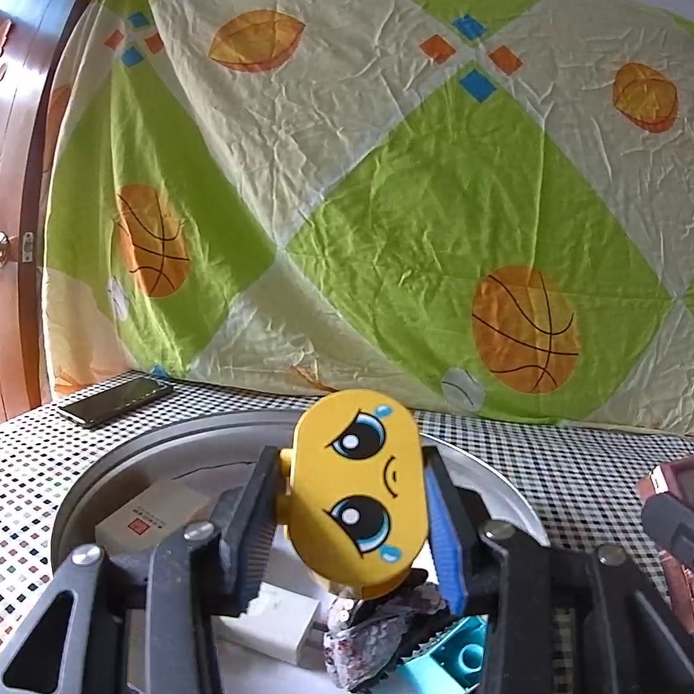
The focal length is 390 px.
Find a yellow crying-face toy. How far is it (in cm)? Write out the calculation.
Pixel: (354, 504)
Edges: (287, 494), (425, 494)
Apparent size = 425 - 287 = 138 px
Actual size ≈ 3.9 cm
Distance from the camera = focal length · actual size / apparent size = 390 · 3.9 / 138 = 11.0 cm
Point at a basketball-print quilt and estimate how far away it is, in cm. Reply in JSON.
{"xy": [435, 175], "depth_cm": 41.0}
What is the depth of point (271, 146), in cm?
42.7
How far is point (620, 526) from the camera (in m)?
0.263
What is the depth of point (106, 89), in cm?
42.2
